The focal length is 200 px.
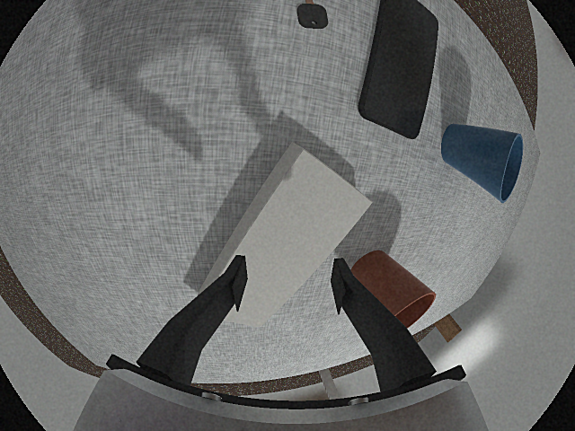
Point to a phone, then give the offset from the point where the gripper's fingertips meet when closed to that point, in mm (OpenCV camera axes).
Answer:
[400,66], offset (98, -161, 14)

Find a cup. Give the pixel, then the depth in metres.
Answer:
[393,286], 0.176 metres

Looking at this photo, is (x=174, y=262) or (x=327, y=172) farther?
(x=174, y=262)

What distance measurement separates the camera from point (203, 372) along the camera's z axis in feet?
1.08

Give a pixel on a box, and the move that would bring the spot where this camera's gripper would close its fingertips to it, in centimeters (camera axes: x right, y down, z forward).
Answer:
[288, 233], offset (0.0, -1.7, 4.4)

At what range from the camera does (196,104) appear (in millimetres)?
118

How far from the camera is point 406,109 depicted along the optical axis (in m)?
0.14

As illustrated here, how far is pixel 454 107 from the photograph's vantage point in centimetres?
16.1

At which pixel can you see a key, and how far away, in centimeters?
(312,14), 9.7 centimeters

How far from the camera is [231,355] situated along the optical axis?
297 millimetres

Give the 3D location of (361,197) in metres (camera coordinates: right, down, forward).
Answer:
(0.060, -0.014, 0.154)

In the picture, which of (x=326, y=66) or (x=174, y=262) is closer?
(x=326, y=66)

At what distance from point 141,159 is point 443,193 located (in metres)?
0.35

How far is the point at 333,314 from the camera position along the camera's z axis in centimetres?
29.1

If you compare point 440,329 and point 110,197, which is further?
point 440,329

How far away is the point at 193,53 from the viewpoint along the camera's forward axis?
9.8 cm

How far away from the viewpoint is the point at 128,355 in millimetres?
256

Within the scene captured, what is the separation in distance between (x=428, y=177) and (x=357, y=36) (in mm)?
176

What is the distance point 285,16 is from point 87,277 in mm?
344

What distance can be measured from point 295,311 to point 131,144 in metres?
0.27

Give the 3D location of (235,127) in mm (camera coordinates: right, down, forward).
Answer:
(-38, -64, 134)
